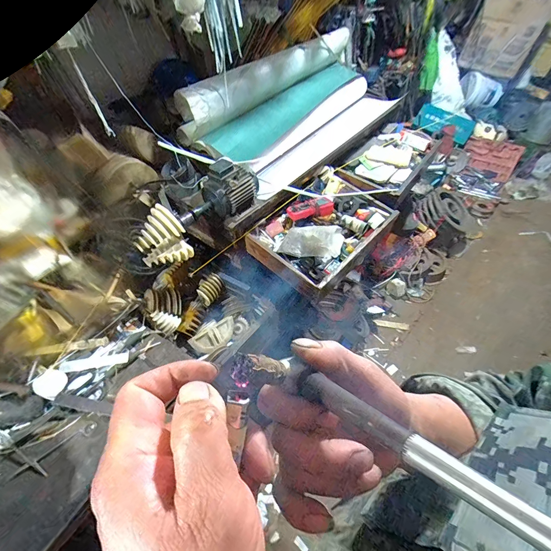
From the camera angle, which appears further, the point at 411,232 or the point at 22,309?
the point at 411,232

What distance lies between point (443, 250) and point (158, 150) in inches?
73.19

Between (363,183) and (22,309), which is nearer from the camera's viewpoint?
(22,309)

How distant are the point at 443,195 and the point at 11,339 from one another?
2338 millimetres

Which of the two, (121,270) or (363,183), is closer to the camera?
(121,270)

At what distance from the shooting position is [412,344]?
1.625 m

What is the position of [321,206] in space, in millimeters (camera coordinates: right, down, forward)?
(182, -276, 1179)

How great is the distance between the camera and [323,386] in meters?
0.168

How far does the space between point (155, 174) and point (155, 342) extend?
2.108ft

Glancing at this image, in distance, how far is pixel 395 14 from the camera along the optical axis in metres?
1.913

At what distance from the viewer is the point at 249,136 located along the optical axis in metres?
1.233

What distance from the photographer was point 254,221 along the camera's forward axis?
108.2 cm

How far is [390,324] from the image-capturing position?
168.2cm

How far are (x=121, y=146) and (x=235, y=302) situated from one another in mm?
731

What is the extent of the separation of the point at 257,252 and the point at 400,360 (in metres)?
1.017

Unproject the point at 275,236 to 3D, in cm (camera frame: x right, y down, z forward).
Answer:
(-0.1, -15.3, 116.1)

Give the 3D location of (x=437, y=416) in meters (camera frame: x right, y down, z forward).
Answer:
(0.137, 0.120, 0.251)

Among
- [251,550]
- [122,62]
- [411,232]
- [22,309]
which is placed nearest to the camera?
[251,550]

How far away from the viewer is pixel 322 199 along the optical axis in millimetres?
1169

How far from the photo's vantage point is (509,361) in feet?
5.156

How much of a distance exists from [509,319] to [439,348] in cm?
51.2

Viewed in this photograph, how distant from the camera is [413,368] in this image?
5.091ft

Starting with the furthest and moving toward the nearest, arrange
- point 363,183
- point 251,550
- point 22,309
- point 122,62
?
point 363,183 > point 122,62 > point 22,309 > point 251,550
